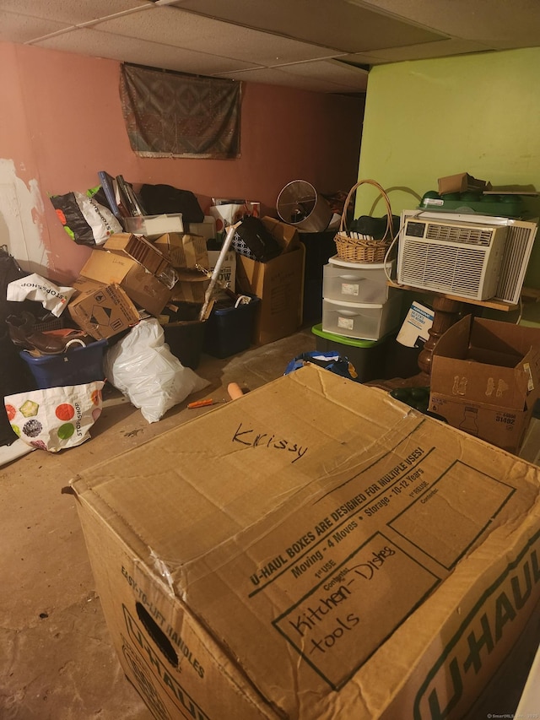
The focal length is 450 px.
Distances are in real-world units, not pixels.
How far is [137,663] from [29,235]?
106 inches

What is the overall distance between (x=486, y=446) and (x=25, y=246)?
2.92m

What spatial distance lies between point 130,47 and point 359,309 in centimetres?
201

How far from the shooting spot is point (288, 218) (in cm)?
406

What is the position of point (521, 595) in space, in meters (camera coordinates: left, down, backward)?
(-0.39, 0.36, -0.70)

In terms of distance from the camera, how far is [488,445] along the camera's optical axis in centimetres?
87

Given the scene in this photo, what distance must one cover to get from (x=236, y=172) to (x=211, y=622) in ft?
12.6

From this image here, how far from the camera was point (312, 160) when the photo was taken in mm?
4457

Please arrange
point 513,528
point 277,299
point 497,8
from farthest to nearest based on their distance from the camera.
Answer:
point 277,299, point 497,8, point 513,528

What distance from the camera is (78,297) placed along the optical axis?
275 centimetres

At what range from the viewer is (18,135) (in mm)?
2670

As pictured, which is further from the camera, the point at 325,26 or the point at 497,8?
the point at 325,26

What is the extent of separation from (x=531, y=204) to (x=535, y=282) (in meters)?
0.43

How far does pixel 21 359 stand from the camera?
256cm

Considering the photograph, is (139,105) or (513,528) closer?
(513,528)

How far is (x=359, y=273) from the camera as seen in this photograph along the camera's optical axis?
111 inches

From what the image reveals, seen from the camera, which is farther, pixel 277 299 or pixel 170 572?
pixel 277 299

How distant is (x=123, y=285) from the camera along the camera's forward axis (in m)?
2.81

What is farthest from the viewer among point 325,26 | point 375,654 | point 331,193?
point 331,193

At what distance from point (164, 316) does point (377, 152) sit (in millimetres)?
1812

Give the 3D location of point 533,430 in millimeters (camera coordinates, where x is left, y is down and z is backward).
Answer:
(-1364, 362, -2340)

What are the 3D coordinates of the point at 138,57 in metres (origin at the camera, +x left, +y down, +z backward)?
(0.82, -1.88, -2.82)

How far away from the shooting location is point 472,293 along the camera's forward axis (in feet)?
7.54
